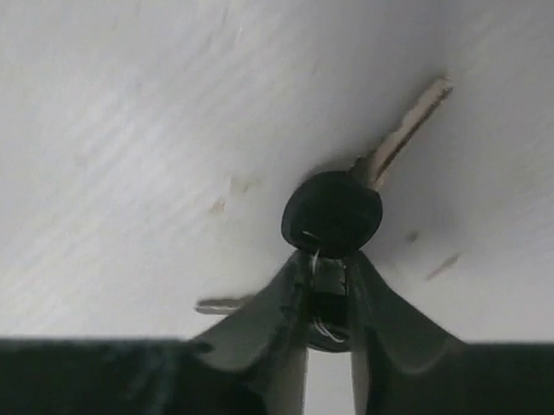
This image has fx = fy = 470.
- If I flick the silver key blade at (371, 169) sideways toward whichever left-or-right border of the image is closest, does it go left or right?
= right
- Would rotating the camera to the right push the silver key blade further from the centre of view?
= no
